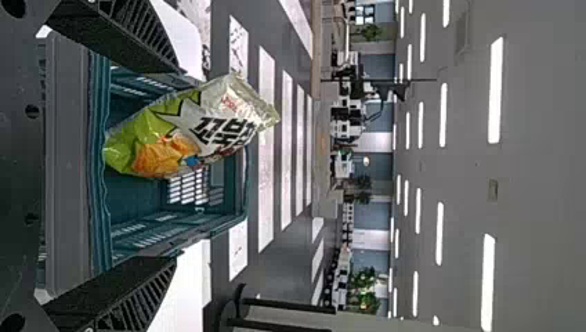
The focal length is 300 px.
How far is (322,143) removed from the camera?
285.02 inches

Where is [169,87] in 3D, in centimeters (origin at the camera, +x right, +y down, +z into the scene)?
(-16.1, -10.0, 38.8)

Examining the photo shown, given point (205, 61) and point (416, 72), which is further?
point (416, 72)

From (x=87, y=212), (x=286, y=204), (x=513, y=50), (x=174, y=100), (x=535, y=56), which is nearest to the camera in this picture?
(x=87, y=212)

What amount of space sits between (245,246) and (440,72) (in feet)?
18.326

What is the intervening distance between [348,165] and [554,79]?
7.001 metres

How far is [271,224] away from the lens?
374.6cm

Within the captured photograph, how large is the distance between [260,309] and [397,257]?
10.017 metres

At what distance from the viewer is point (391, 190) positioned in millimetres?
13223

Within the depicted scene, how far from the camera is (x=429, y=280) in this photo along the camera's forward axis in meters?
6.847

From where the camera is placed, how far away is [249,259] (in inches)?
119.53

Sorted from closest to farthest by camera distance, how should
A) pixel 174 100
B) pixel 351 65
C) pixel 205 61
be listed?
pixel 174 100 < pixel 205 61 < pixel 351 65

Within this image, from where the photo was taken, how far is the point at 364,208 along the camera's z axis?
14007 millimetres

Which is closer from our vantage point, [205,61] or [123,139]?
[123,139]

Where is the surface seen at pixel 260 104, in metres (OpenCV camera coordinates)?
(-0.045, -0.083, 0.412)

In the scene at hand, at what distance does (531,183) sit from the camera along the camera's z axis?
9.425 ft

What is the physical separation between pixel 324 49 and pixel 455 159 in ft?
12.829

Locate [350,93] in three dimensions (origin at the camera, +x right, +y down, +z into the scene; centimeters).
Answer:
(182.2, -227.2, 955.6)

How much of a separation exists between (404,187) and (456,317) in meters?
6.699

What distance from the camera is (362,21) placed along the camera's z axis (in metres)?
13.166

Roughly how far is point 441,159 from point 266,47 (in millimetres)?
4478

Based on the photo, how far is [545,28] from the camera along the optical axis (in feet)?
9.026

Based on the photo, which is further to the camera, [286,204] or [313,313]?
[286,204]
